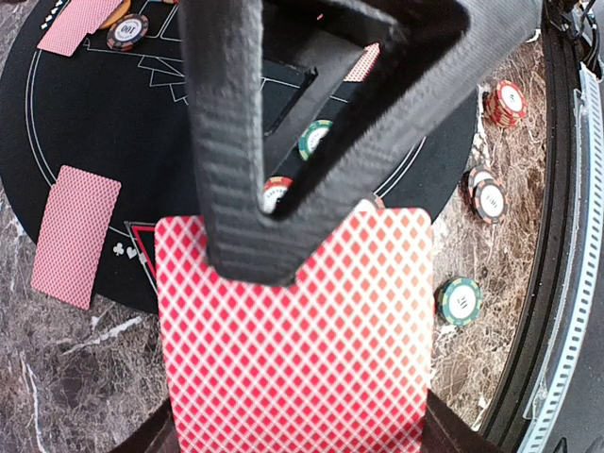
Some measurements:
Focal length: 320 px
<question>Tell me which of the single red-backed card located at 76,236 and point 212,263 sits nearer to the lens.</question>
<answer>Point 212,263.</answer>
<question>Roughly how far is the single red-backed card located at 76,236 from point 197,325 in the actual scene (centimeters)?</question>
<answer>20.8 centimeters.</answer>
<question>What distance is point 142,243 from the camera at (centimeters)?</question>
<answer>21.8 centimeters.</answer>
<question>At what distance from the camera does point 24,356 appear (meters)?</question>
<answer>0.200 meters.</answer>
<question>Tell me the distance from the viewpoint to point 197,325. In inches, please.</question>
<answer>2.7 inches.</answer>
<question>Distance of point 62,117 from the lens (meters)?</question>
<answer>0.220 meters.</answer>
